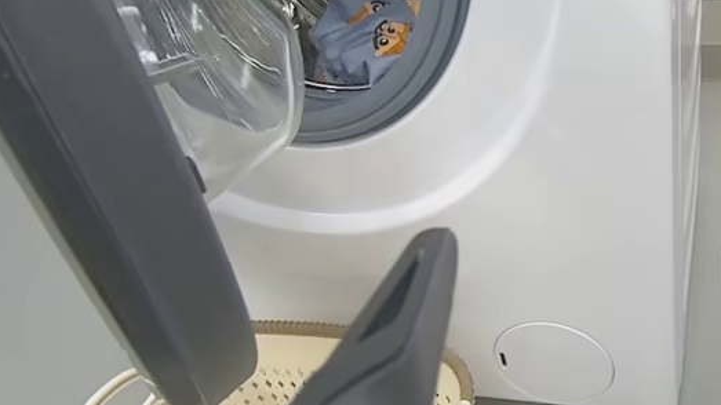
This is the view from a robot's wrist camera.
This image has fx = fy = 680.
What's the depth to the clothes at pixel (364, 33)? 615 millimetres, roughly.
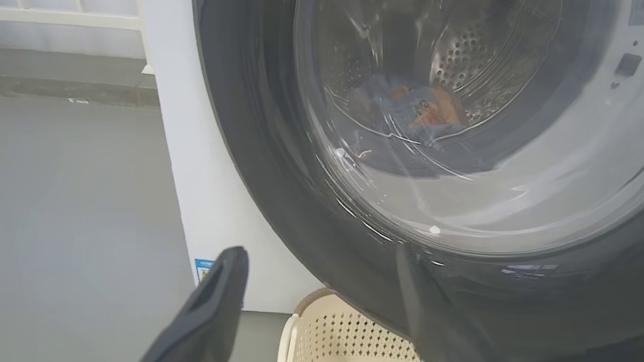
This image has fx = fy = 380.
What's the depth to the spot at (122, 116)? 1154 millimetres, roughly.
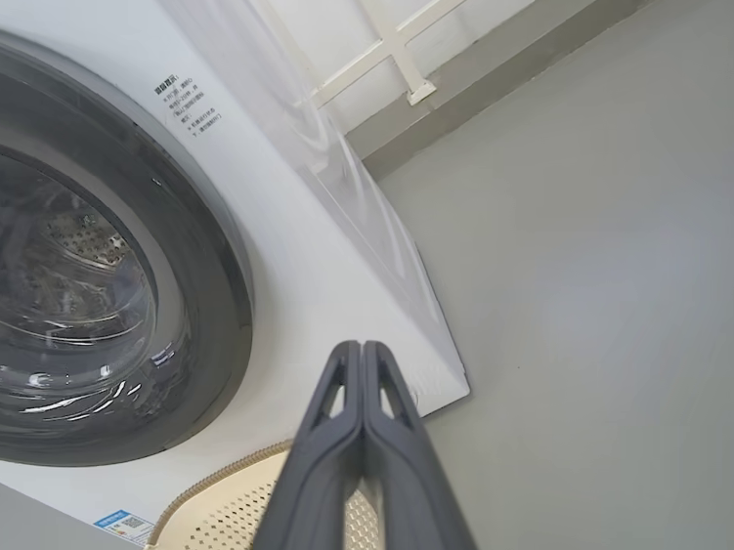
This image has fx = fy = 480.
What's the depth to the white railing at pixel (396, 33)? 1044 millimetres, roughly.
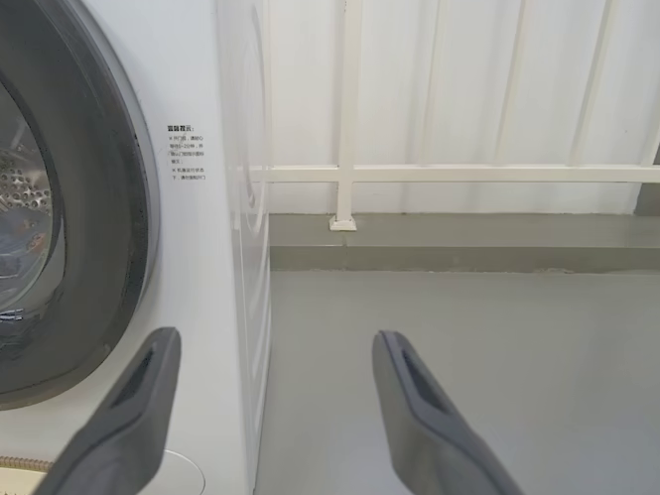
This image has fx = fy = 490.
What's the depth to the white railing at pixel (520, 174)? 1282 millimetres, roughly.
